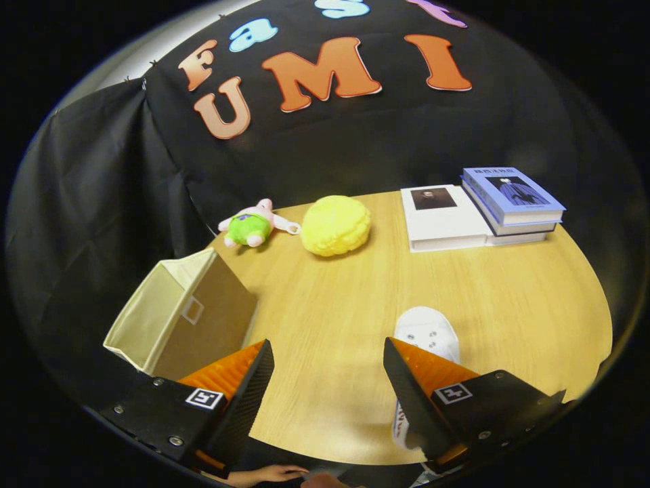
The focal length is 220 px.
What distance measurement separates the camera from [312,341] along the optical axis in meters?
0.321

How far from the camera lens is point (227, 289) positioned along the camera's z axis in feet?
1.151

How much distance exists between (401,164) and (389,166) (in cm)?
4.4

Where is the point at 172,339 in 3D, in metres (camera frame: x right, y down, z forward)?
(-0.195, 0.136, 0.208)

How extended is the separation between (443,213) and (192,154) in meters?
1.099

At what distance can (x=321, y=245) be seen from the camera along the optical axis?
17.44 inches

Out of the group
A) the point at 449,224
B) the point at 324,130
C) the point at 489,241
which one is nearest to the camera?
the point at 489,241

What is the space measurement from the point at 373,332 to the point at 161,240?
43.48 inches

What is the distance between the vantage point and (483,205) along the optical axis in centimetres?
39.3

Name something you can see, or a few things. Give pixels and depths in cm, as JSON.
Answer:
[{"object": "white shoe", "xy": [427, 332], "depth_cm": 23.5}, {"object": "yellow round cushion", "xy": [335, 226], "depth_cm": 43.0}, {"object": "wooden table", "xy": [496, 298], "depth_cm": 26.4}, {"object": "beige fabric storage box", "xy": [179, 318], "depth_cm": 23.3}]

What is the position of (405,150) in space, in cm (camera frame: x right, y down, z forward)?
(26.6, -35.9, 64.2)

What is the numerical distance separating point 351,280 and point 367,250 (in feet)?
0.319

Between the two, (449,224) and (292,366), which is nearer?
(292,366)

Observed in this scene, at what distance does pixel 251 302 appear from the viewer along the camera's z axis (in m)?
0.414

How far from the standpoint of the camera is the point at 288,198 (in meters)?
0.924

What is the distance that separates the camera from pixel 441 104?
0.487 metres

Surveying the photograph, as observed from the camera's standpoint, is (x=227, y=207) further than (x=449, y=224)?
Yes

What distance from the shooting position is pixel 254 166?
858 millimetres
